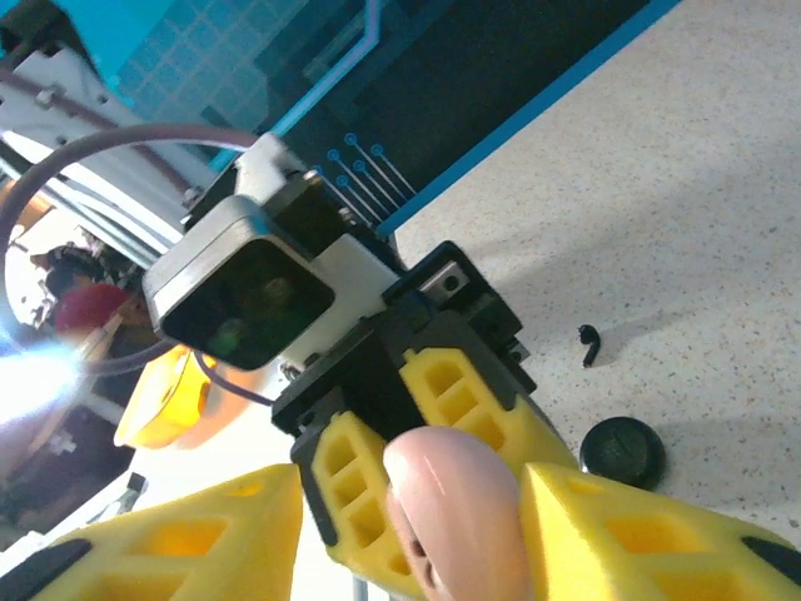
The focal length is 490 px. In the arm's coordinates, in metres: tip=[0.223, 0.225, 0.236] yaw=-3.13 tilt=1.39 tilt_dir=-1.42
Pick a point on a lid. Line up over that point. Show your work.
Lid: pixel (453, 495)
Spot straight below the gripper: (427, 500)
Gap right in the image ≈ 0.005 m
Gap up in the image ≈ 0.000 m
Image right, in the arm's axes = (cos(yaw), sin(yaw)) = (cos(-3.13), sin(-3.13)) = (-1.000, -0.012)
Image up, in the arm's axes = (-sin(yaw), cos(yaw)) = (0.012, -1.000)
Move = gap right × image right + gap up × image up = 0.005 × (-1.000, -0.012) + 0.000 × (0.012, -1.000) = (-0.005, 0.000) m
Goal = tip + move = (0.223, 0.225) + (-0.005, 0.000) = (0.218, 0.225) m
Length of the move = √((-0.005)² + 0.000²) = 0.005 m
Lined up before moving (within 0.02 m)? 0.005 < 0.02, so yes
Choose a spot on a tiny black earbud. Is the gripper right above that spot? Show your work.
Tiny black earbud: pixel (592, 342)
Spot straight below the gripper: (427, 500)
Gap right in the image ≈ 0.007 m
Gap up in the image ≈ 0.219 m
Image right, in the arm's axes = (cos(yaw), sin(yaw)) = (cos(-3.13), sin(-3.13)) = (-1.000, -0.012)
Image up, in the arm's axes = (-sin(yaw), cos(yaw)) = (0.012, -1.000)
Move = gap right × image right + gap up × image up = 0.007 × (-1.000, -0.012) + 0.219 × (0.012, -1.000) = (-0.004, -0.219) m
Goal = tip + move = (0.223, 0.225) + (-0.004, -0.219) = (0.219, 0.006) m
Length of the move = √((-0.004)² + (-0.219)²) = 0.219 m
Lined up (within 0.02 m)? 0.219 ≥ 0.02, so no
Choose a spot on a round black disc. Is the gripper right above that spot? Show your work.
Round black disc: pixel (621, 451)
Spot straight below the gripper: (427, 500)
Gap right in the image ≈ -0.002 m
Gap up in the image ≈ 0.119 m
Image right, in the arm's axes = (cos(yaw), sin(yaw)) = (cos(-3.13), sin(-3.13)) = (-1.000, -0.012)
Image up, in the arm's axes = (-sin(yaw), cos(yaw)) = (0.012, -1.000)
Move = gap right × image right + gap up × image up = -0.002 × (-1.000, -0.012) + 0.119 × (0.012, -1.000) = (0.003, -0.119) m
Goal = tip + move = (0.223, 0.225) + (0.003, -0.119) = (0.226, 0.106) m
Length of the move = √(0.003² + (-0.119)²) = 0.119 m
Lined up (within 0.02 m)? 0.119 ≥ 0.02, so no
